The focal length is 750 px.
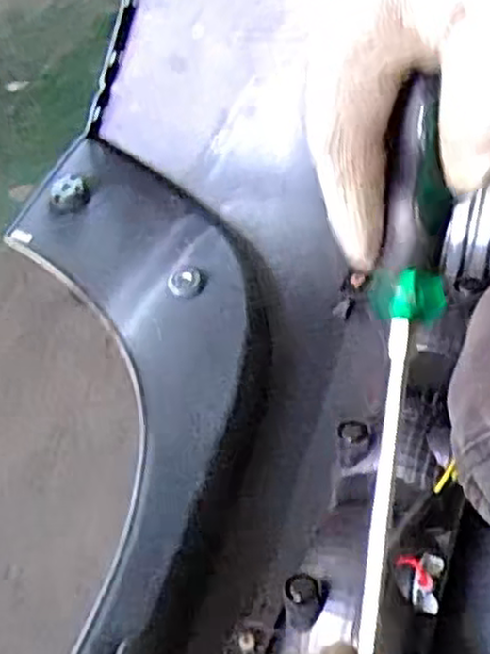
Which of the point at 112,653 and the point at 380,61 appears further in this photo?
the point at 112,653

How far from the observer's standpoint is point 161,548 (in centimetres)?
52.7

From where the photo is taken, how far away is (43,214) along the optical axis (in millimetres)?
657

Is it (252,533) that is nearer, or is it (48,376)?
(252,533)

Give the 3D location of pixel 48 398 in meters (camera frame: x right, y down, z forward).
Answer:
(-0.187, 0.067, 0.710)

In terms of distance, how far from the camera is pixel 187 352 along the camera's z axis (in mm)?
595

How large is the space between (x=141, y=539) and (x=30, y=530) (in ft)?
0.47

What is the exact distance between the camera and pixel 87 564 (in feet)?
1.96

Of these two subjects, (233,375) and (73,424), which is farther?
(73,424)

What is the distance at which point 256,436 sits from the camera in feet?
2.02

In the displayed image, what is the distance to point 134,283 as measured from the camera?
2.051 ft

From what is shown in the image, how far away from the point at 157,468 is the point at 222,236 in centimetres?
22.2

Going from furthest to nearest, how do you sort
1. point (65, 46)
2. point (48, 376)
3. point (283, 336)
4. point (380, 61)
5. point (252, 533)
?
point (65, 46) → point (48, 376) → point (283, 336) → point (252, 533) → point (380, 61)

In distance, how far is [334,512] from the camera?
21.68 inches

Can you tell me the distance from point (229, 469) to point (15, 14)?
3.031 ft

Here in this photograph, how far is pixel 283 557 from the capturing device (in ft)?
1.89

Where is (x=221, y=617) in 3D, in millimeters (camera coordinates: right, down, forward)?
(-17, 207, 543)

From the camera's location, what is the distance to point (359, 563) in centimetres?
49.3

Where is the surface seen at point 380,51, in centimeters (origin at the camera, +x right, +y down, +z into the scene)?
(4.6, -9.4, 25.3)

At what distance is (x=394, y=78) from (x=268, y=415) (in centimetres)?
39.9

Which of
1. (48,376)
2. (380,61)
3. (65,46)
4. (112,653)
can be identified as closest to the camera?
(380,61)

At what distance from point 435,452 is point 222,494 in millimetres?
175

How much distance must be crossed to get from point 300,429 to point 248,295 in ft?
0.39
